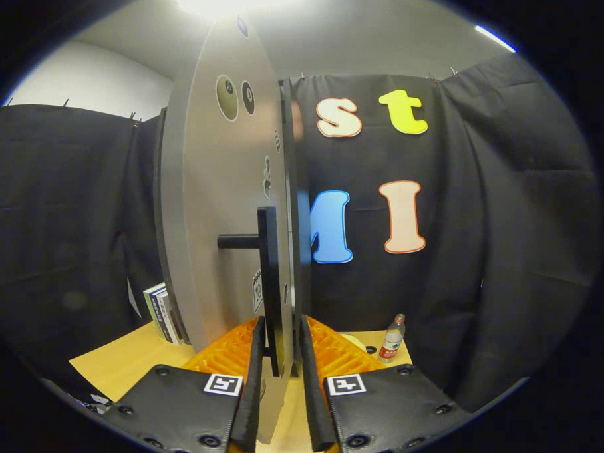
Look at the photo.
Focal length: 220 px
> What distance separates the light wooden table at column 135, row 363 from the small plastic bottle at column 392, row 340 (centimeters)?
86.4 centimeters
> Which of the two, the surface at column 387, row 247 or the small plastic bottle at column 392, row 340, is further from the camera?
The surface at column 387, row 247
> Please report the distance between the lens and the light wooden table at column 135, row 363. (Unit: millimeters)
439 millimeters
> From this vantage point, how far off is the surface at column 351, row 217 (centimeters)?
77.4 centimeters
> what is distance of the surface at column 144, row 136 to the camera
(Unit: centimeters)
80.1 centimeters
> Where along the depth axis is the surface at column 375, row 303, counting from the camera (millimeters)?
781 millimeters
